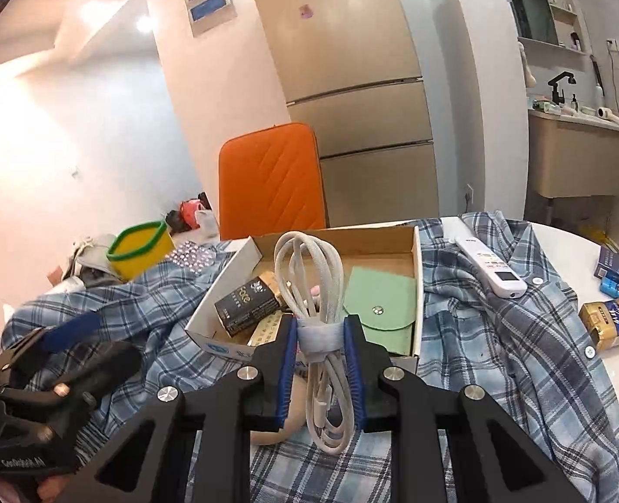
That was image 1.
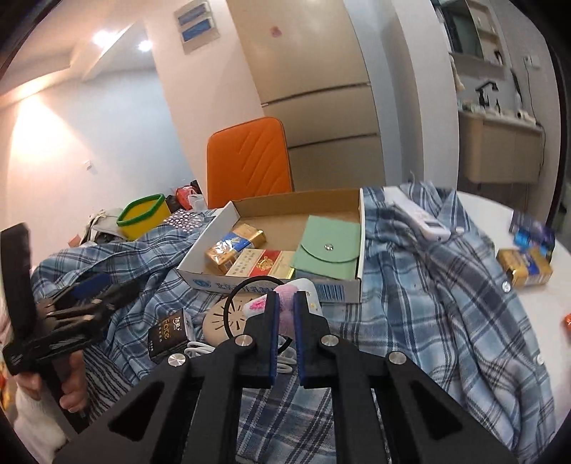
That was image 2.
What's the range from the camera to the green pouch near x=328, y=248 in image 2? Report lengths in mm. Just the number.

250

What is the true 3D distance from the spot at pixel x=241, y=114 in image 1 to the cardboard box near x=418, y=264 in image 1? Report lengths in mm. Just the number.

1580

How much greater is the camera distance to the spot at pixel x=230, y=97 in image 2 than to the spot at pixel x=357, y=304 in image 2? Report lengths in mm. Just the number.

1114

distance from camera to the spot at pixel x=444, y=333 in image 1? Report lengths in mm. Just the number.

219

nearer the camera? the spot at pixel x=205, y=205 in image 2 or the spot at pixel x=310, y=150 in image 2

spot at pixel x=310, y=150 in image 2

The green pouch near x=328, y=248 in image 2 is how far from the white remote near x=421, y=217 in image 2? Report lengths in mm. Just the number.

140

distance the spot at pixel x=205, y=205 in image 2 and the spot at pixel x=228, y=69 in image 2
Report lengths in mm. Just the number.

1597

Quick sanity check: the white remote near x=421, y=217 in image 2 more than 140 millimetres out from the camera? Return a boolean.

True

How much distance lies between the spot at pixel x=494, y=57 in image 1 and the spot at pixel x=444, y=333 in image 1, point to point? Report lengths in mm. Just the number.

1134

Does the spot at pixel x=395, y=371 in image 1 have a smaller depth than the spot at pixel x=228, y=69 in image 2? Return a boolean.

True

